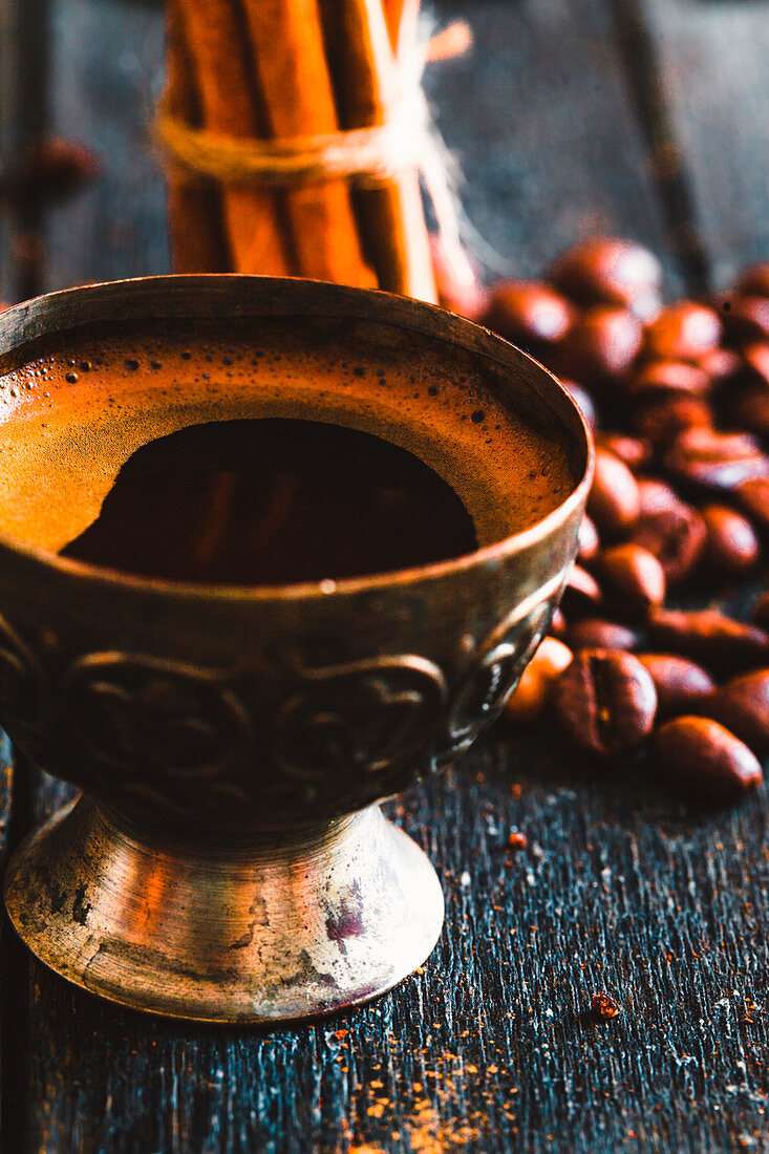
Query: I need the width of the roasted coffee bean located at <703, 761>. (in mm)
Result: It measures about 8 mm.
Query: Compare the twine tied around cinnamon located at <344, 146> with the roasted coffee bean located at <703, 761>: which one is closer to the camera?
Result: The roasted coffee bean, it seems.
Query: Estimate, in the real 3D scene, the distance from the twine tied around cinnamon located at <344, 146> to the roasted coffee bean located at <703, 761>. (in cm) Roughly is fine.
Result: Roughly 8 cm.
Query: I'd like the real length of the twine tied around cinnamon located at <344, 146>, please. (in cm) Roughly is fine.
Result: Maybe 3 cm.
